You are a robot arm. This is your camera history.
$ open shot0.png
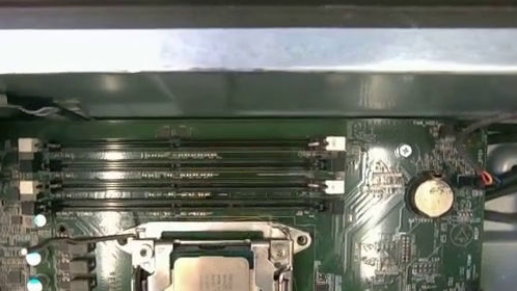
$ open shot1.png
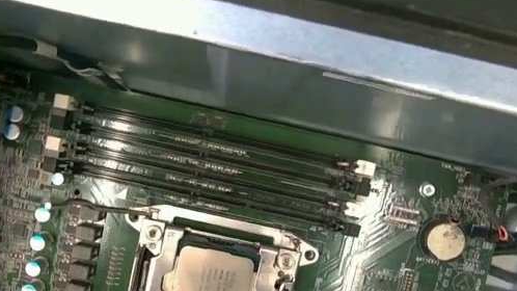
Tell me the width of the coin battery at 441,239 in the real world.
It's about 0.9 inches across.
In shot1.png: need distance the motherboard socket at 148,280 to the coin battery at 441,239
It's about 6.0 inches.
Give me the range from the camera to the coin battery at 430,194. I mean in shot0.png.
It's about 8.3 inches away.
